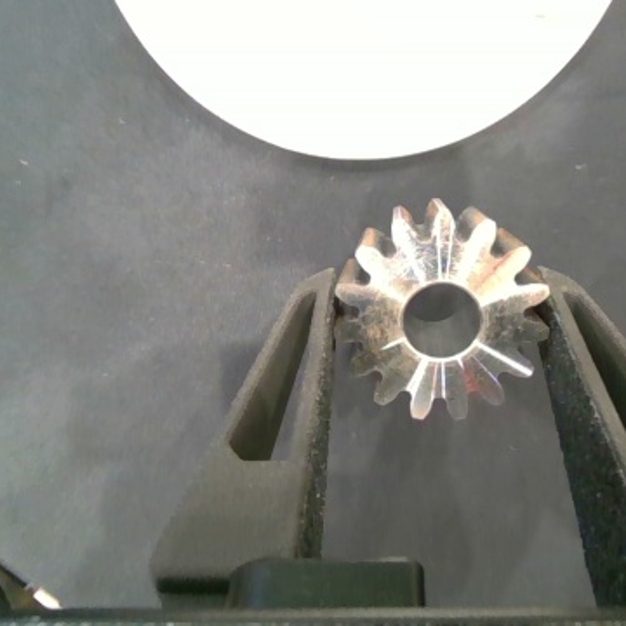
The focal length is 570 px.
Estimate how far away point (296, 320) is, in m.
0.101
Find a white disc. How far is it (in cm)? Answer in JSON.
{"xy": [360, 79], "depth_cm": 14.2}
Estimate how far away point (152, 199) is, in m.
0.156
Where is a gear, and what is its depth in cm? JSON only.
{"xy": [437, 263], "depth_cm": 10.6}
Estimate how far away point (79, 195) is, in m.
0.156
